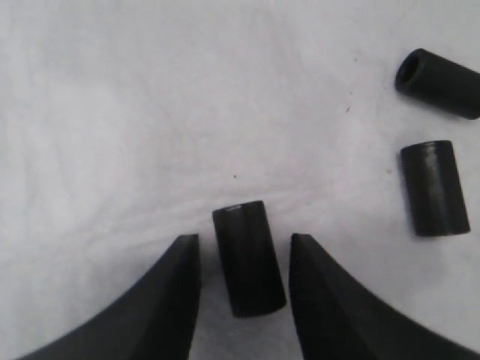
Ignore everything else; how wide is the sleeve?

Somewhere near 17 mm.

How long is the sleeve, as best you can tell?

About 32 mm, I think.

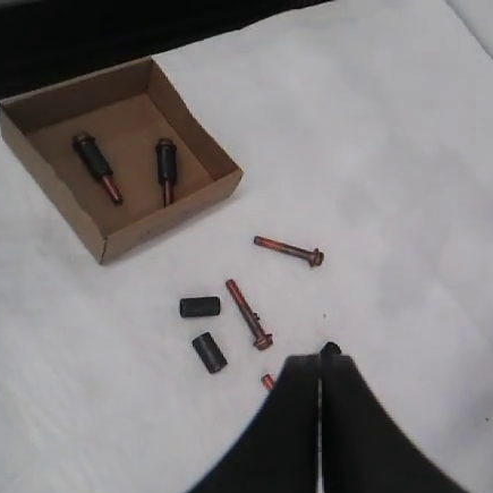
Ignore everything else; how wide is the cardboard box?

Somewhere near 151 mm.

